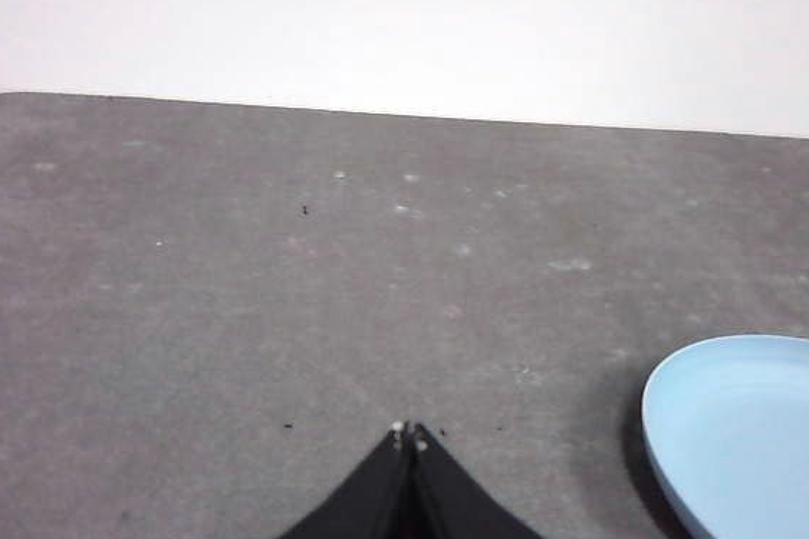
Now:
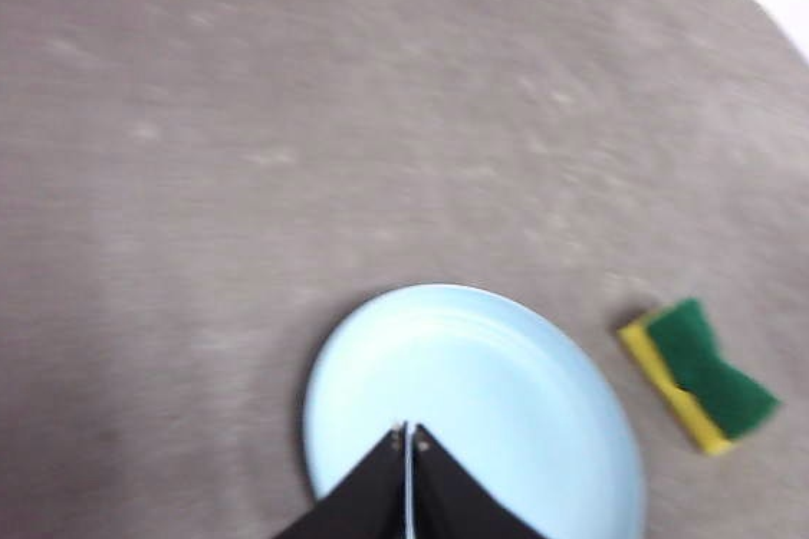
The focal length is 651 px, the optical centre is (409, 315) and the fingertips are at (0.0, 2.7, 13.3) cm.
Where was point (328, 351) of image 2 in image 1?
[650, 391]
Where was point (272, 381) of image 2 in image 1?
[597, 415]
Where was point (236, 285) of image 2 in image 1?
[551, 342]
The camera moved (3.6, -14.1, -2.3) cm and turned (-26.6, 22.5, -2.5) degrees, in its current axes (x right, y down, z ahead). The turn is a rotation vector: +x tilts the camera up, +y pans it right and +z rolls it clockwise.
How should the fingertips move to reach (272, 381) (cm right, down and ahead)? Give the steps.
Match in image 1: (597, 415)
Lens distortion: small
With the camera's turn undone = (597, 415) rotated by (26.6, -22.5, 2.5) degrees = (336, 105)
Shift in y = 105 - 381 = -276 px
Pixels from centre = 105 - 315 = -210 px
Depth = (focal length * move down - pixels from centre * move ahead) / shift = (651 * (-14.1) - (-210) * (-2.3)) / (-276) = (-9179.1 - 483) / (-276) = -9662.1 / (-276) = 35.0 cm
Right of the camera = (x - centre x) * depth / focal length = (272 - 409) * 35.0 / 651 = -7.4 cm
Down from the camera = (y - centre y) * depth / focal length = (381 - 315) * 35.0 / 651 = 3.5 cm
Offset = (right, down, depth) - fingertips = (-7.4, 3.5, 35.0) - (0.0, 2.7, 13.3) = (-7.4, 0.8, 21.7) cm
Between the fingers? no
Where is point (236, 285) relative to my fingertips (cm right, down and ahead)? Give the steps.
Match in image 1: (551, 342)
Lens distortion: small
With the camera's turn undone = (551, 342) rotated by (26.6, -22.5, 2.5) degrees = (294, 20)
Shift in y = 20 - 285 = -265 px
Pixels from centre = 20 - 315 = -295 px
Depth = (focal length * move down - pixels from centre * move ahead) / shift = (651 * (-14.1) - (-295) * (-2.3)) / (-265) = (-9179.1 - 678.5) / (-265) = -9857.6 / (-265) = 37.2 cm
Right of the camera = (x - centre x) * depth / focal length = (236 - 409) * 37.2 / 651 = -9.9 cm
Down from the camera = (y - centre y) * depth / focal length = (285 - 315) * 37.2 / 651 = -1.7 cm
Offset = (right, down, depth) - fingertips = (-9.9, -1.7, 37.2) - (0.0, 2.7, 13.3) = (-9.9, -4.4, 23.9) cm
Between the fingers? no
